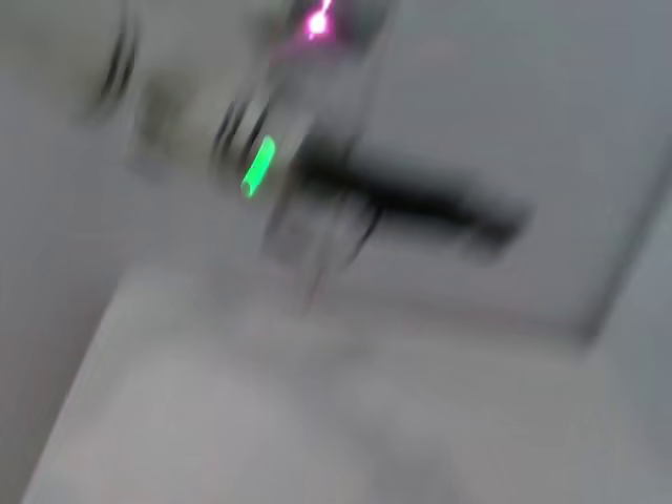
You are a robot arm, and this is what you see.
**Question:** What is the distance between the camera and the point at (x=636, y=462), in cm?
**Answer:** Roughly 68.0 centimeters.

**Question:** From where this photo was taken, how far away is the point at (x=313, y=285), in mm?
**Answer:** Roughly 778 millimeters.

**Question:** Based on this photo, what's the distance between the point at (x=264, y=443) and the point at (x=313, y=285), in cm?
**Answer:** Roughly 23.5 centimeters.

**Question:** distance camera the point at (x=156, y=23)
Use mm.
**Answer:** Roughly 569 millimeters.

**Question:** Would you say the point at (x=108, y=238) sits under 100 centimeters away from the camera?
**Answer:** Yes.

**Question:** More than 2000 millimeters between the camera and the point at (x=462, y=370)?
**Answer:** No.

